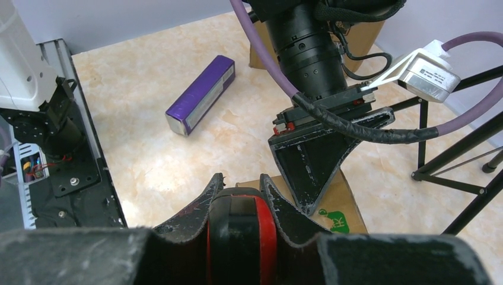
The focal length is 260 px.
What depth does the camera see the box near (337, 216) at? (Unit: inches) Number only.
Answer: 9.6
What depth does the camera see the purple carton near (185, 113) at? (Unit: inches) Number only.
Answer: 18.2
